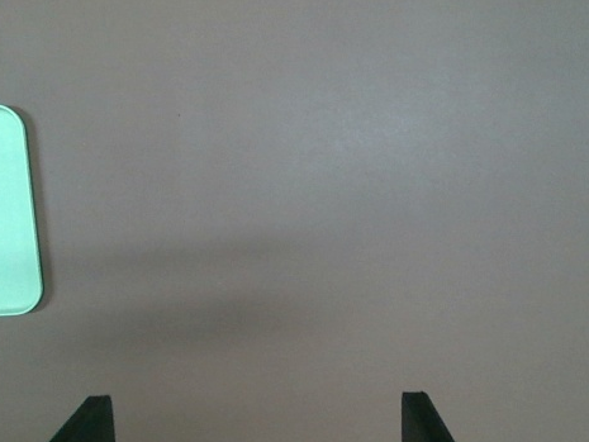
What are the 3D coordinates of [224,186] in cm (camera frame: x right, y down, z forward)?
(-8.7, -4.2, 60.8)

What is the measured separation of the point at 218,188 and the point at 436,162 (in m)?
0.270

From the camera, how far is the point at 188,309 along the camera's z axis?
0.621 meters

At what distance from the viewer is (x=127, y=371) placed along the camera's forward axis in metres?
0.629

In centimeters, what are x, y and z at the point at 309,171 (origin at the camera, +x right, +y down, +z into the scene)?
(1.8, -6.1, 60.6)

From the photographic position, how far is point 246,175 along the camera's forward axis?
1.991 feet

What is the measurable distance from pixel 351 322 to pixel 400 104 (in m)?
0.277

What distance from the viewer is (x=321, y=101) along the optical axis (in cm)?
59.8

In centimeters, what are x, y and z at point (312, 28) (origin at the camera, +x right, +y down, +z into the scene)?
(2.1, -23.2, 59.1)

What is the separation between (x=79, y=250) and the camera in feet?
2.023

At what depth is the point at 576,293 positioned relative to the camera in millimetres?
615

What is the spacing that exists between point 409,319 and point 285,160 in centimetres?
25.4

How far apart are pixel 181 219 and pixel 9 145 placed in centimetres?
23.4

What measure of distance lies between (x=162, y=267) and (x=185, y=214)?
74 millimetres

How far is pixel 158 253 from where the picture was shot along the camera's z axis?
61.6 centimetres

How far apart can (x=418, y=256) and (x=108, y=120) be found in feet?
1.379

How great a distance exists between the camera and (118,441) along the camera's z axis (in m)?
0.637

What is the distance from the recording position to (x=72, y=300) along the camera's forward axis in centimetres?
62.2
